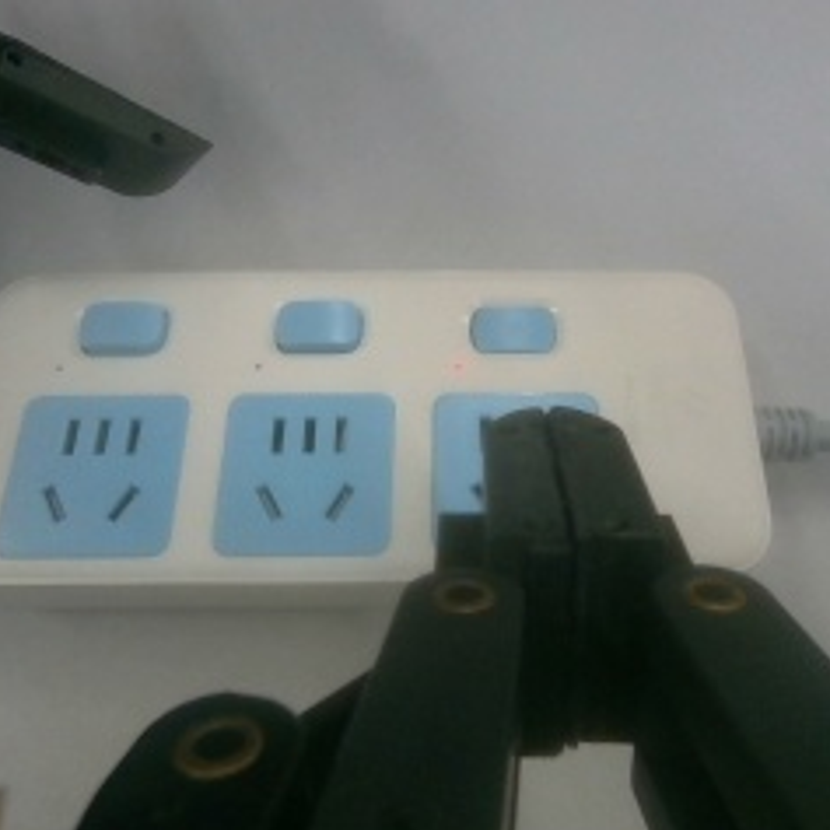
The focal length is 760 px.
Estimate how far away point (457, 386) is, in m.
0.160
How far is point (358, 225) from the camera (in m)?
0.212
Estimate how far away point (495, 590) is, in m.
0.073
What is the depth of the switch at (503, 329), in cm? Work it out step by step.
True size ≈ 1.9 cm
Endpoints: (471, 329), (558, 329)
Size in pixels = 558 - 471 = 87 px
Depth = focal length × true size / size in pixels = 760 × 1.9 / 87 = 16.6 cm
